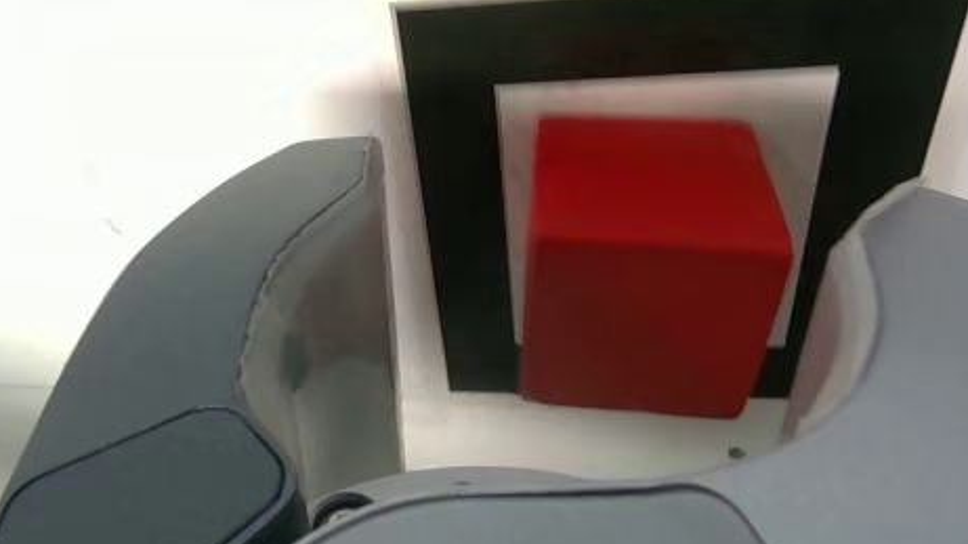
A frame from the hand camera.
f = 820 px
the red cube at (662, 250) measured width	0.04 m
